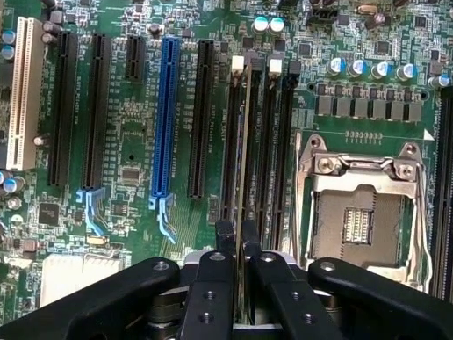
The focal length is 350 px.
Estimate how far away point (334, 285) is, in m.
0.10
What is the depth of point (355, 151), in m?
0.20
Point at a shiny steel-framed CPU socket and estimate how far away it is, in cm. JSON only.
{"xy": [359, 221], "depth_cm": 19.9}
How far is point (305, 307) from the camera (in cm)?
8.1
